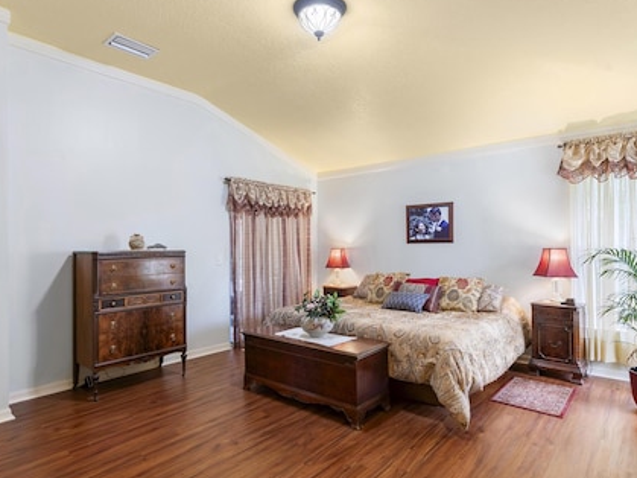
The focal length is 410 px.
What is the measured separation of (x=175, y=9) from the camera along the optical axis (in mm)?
3083

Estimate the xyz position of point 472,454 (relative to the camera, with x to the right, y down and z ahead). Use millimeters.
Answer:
(960, 1386, 2729)

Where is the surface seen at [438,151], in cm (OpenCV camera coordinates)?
(146, -109, 544)

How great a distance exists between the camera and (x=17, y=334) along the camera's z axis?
126 inches

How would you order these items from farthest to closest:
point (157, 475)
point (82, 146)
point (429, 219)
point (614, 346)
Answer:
point (429, 219) → point (614, 346) → point (82, 146) → point (157, 475)

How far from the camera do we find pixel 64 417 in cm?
293

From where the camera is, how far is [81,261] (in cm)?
349

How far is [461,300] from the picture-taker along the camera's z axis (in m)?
4.58

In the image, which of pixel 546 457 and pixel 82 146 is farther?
pixel 82 146

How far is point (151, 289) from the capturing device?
147 inches

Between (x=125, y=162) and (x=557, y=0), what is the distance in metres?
3.73

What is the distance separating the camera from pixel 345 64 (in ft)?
12.7

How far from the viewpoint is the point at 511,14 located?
3077 mm

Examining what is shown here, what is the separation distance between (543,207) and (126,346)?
455cm

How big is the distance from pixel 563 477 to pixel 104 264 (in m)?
3.58

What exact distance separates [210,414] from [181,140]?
2.97 metres

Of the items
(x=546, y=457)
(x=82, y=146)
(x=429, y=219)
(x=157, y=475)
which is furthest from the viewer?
(x=429, y=219)

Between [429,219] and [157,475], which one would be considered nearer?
[157,475]

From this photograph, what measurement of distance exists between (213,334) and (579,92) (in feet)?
14.6

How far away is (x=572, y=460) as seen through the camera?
2712 millimetres

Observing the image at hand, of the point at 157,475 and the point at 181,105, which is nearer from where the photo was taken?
the point at 157,475

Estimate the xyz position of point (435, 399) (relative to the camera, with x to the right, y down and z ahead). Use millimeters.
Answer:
(934, 1328, 3481)

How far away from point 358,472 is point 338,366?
82cm
